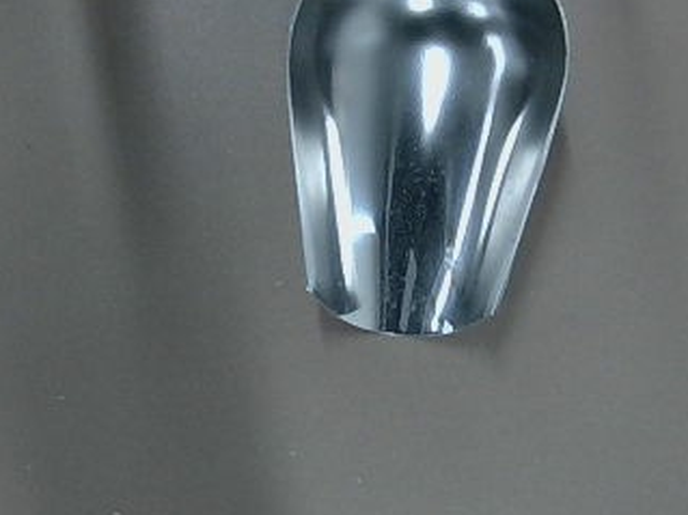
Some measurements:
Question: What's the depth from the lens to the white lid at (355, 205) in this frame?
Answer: The camera can't see the white lid from here.

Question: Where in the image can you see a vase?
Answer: I don't see a vase.

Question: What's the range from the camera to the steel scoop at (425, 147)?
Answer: 35.2 centimetres.

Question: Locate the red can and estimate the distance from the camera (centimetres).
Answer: I can't see the red can here.

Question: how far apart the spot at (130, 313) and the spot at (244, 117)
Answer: ~8.7 centimetres

